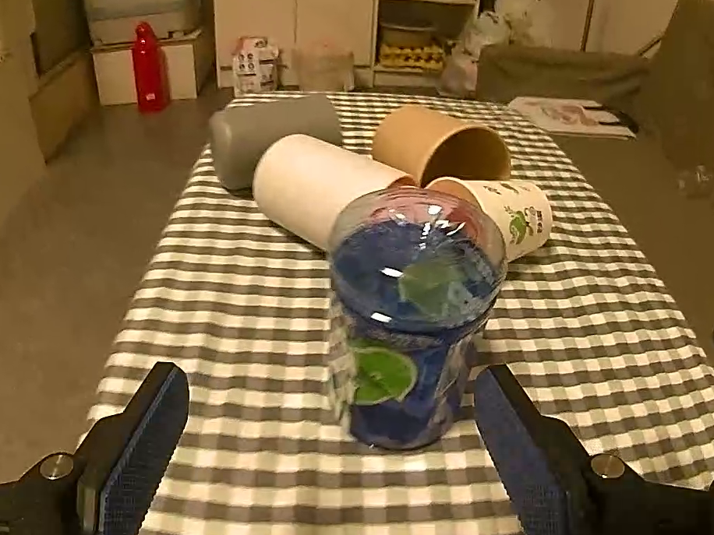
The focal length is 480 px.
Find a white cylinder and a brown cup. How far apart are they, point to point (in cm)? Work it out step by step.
White cylinder: at (306, 181), depth ≈ 31.3 cm
Brown cup: at (423, 142), depth ≈ 33.1 cm
Gap across the image ≈ 8.7 cm
Depth gap = 33.1 - 31.3 = 1.8 cm
Straight-line distance = √(gap across the image² + depth gap²) = √(8.7² + 1.8²) = 8.9 cm
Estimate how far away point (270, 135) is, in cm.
37.5
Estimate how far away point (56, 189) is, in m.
1.364
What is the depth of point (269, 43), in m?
1.963
